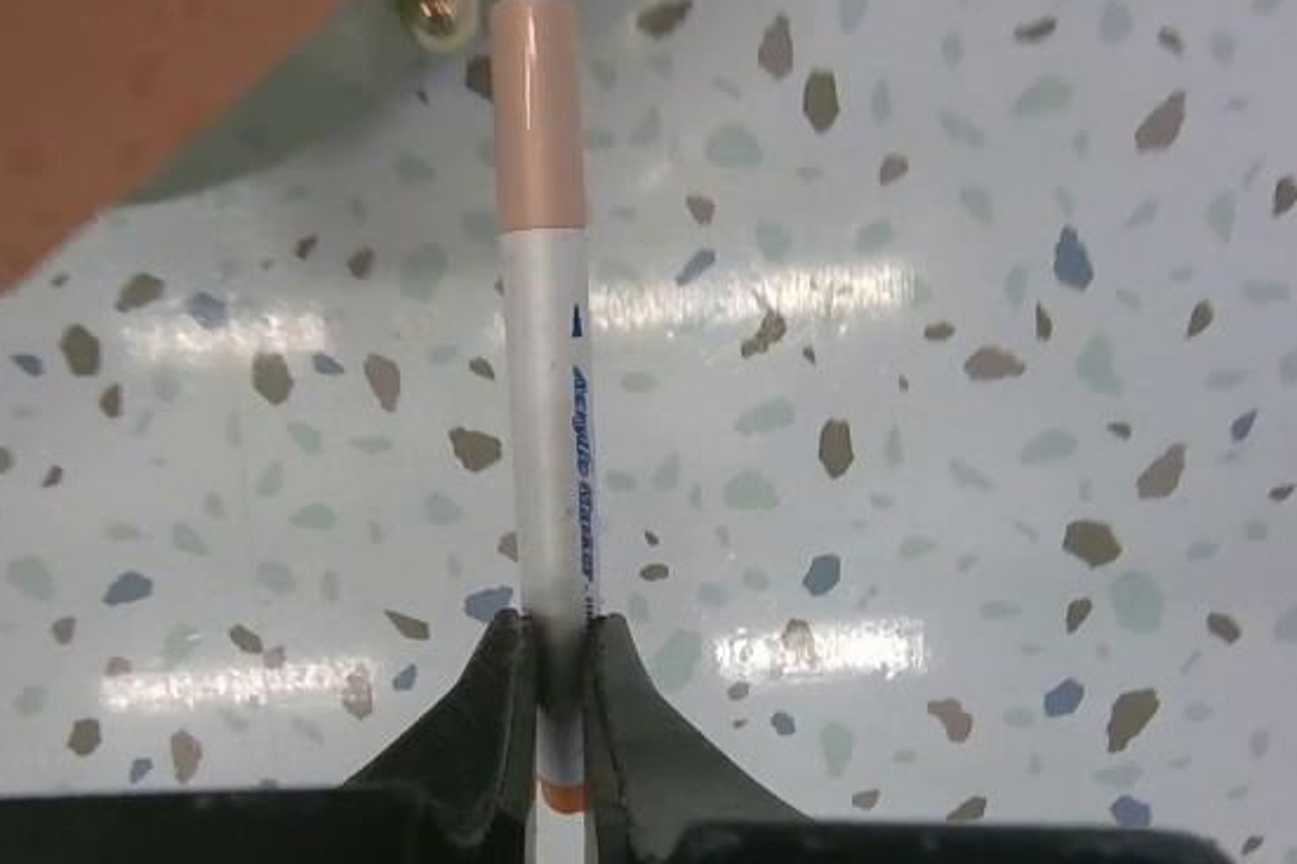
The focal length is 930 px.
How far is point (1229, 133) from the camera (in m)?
0.312
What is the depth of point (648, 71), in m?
0.317
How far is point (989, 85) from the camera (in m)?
0.313
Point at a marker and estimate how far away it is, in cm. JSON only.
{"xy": [537, 107], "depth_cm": 11.4}
